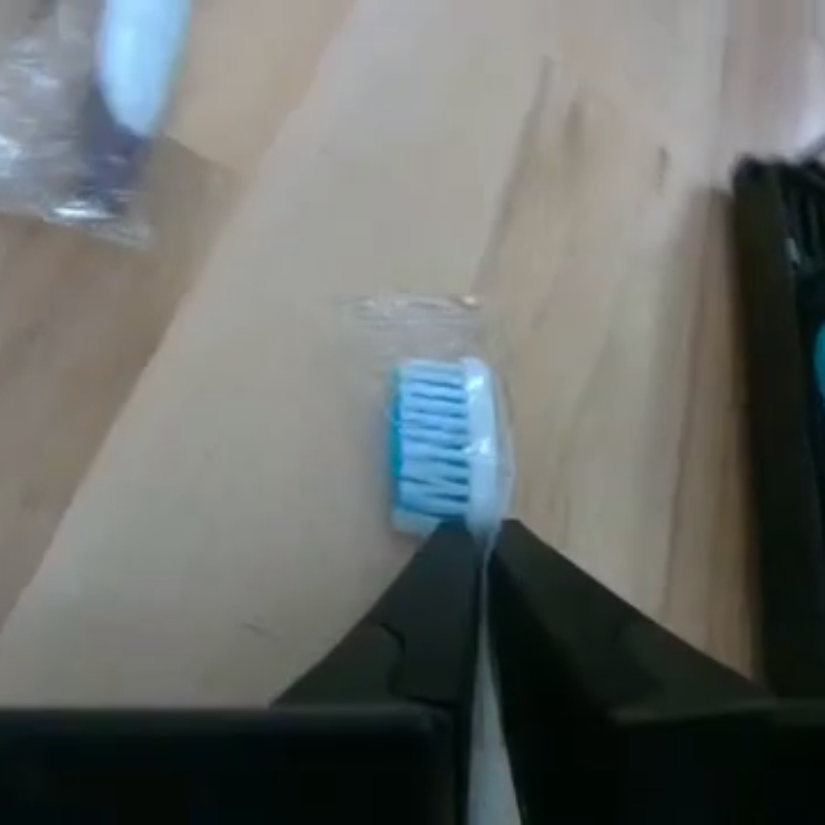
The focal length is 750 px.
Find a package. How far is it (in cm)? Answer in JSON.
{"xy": [67, 99], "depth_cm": 10.9}
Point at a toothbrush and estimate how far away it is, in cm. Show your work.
Pixel: (448, 457)
Opposite edges: (390, 450), (499, 445)
Size in the image = √((499 - 390)² + (450 - 445)²) = 109 px
Real size ≈ 1.7 cm
Depth = focal length · real size / size in the image = 750 · 1.7 / 109 = 11.7 cm
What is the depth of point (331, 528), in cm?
10.9
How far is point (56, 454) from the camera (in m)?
0.09
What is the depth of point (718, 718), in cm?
4.1
